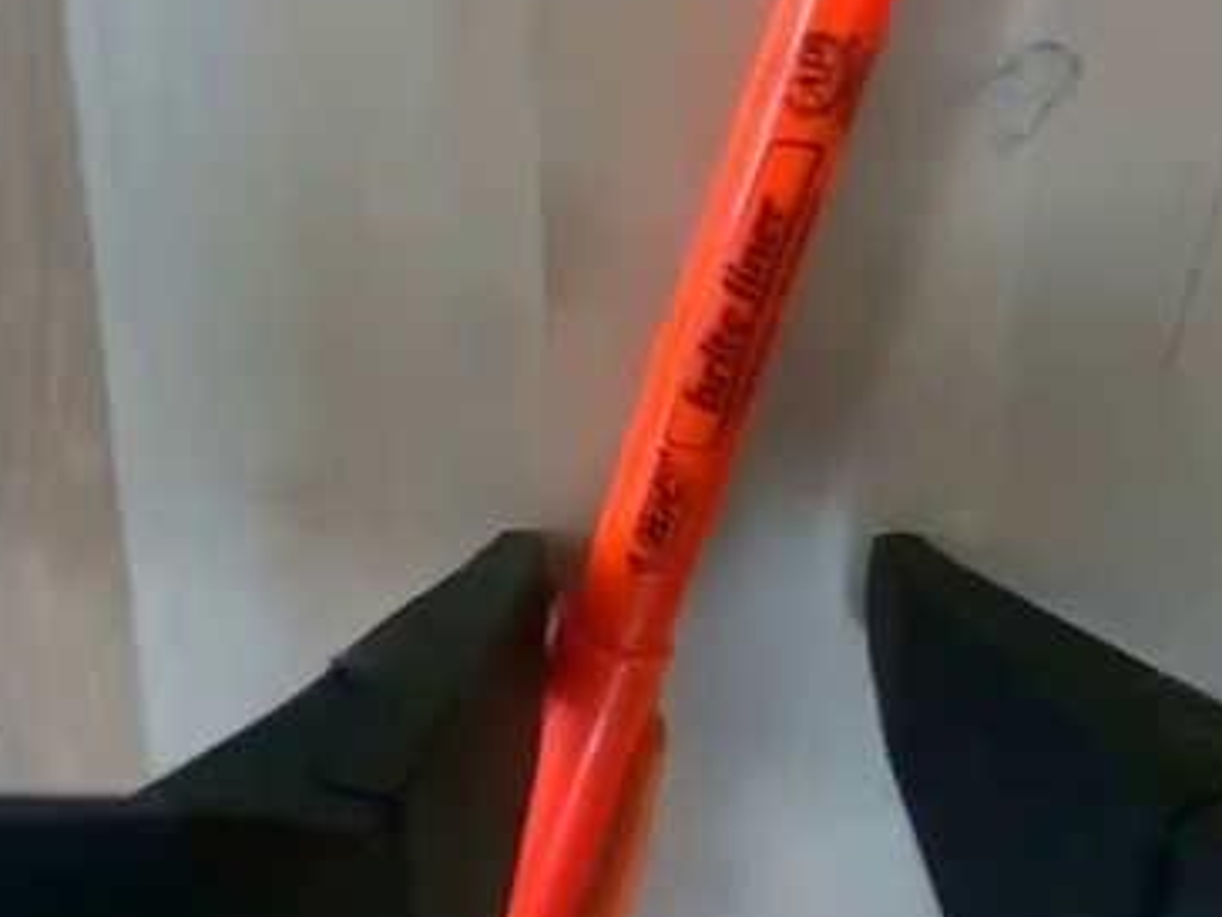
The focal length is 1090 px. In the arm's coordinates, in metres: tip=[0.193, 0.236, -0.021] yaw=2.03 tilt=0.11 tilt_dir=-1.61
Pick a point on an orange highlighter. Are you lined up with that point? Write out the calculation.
Orange highlighter: pixel (730, 337)
Going straight down, the gripper lands at: (730, 589)
Offset right in the image ≈ 0.000 m
Offset up in the image ≈ 0.029 m
Image right, in the arm's axes = (cos(yaw), sin(yaw)) = (cos(2.03), sin(2.03)) = (-0.443, 0.896)
Image up, in the arm's axes = (-sin(yaw), cos(yaw)) = (-0.896, -0.443)
Move = offset right × image right + offset up × image up = 0.000 × (-0.443, 0.896) + 0.029 × (-0.896, -0.443) = (-0.026, -0.013) m
Goal = tip + move = (0.193, 0.236) + (-0.026, -0.013) = (0.167, 0.223) m
Length of the move = √((-0.026)² + (-0.013)²) = 0.029 m
Lined up (within 0.02 m)? 0.029 ≥ 0.02, so no
